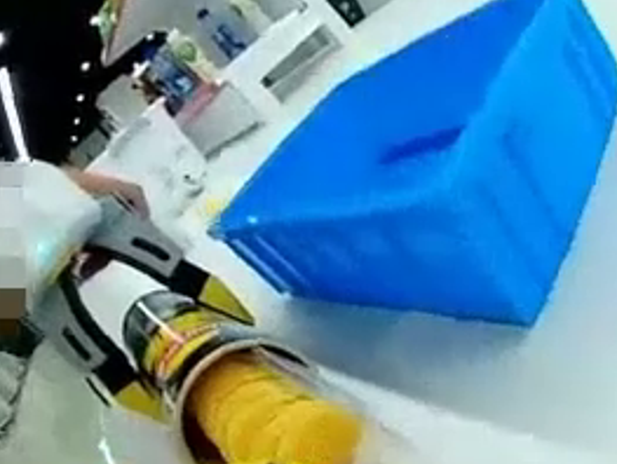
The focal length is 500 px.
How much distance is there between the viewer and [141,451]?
32.1 centimetres

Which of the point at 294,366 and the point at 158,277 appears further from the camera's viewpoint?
the point at 158,277

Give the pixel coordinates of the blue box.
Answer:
[432, 169]

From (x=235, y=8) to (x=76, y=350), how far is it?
1.20 metres

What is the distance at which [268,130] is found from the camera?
1.02 meters

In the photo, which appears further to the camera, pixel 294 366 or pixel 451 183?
pixel 294 366

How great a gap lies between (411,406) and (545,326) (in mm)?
61

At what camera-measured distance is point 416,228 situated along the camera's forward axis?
0.16 meters

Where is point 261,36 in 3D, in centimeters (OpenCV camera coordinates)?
(-11.7, -50.2, 119.3)

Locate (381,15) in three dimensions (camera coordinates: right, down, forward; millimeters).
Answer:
(196, -568, 1202)

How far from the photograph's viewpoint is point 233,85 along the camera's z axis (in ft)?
3.73

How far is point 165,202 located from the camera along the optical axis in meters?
1.19

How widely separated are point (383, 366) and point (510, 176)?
0.349 ft

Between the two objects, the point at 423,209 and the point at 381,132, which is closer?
the point at 423,209

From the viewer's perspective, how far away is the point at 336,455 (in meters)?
0.12

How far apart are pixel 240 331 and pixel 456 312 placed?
0.09 meters

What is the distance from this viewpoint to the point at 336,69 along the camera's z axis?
101.3 centimetres

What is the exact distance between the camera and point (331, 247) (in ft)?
0.73
